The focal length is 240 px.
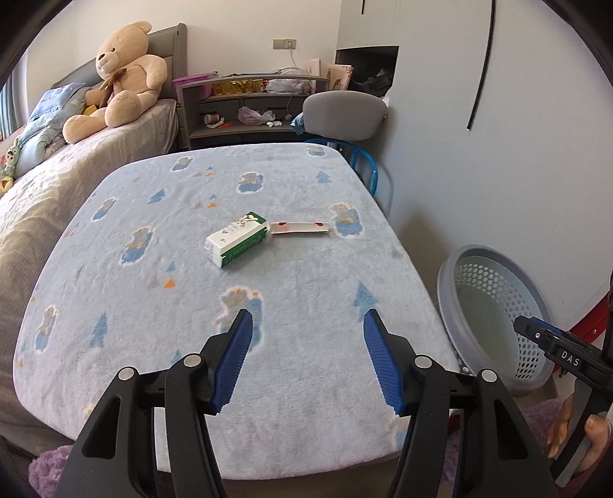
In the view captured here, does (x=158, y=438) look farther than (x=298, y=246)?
No

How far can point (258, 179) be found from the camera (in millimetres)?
451

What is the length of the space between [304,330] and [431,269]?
638mm

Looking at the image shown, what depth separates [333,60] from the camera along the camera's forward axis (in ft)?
4.367

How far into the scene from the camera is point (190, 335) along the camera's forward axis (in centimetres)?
22.5

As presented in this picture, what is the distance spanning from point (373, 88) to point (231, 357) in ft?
5.328

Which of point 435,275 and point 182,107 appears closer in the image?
point 435,275

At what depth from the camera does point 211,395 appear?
62 mm

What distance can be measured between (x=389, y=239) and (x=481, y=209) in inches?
13.91

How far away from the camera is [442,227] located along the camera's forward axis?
647 millimetres

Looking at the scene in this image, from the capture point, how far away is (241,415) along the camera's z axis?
177 millimetres

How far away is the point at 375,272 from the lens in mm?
307

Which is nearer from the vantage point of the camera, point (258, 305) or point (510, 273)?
point (258, 305)

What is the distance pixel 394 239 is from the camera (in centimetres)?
35.8

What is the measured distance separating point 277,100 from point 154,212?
1338mm

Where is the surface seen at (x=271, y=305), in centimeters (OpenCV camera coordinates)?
(-4.1, 5.0, 26.2)

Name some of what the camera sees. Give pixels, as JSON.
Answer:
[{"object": "teddy bear", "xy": [119, 77]}]

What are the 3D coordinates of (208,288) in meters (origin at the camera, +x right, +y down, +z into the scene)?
(-0.122, 0.033, 0.269)
